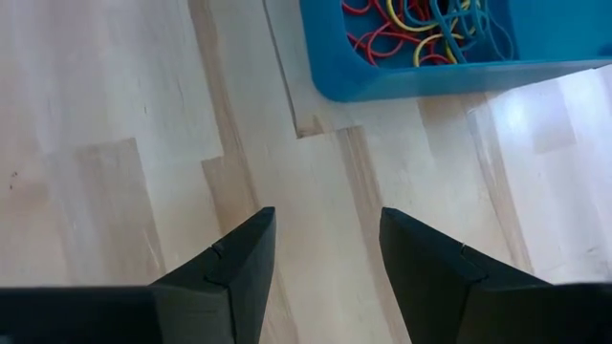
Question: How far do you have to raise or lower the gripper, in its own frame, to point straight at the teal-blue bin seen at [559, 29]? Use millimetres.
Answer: Move the gripper 74 millimetres up.

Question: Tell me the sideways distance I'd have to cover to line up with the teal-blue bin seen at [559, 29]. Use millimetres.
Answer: 174 millimetres to the right or so.

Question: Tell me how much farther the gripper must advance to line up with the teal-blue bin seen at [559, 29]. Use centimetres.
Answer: Approx. 14.9 centimetres.

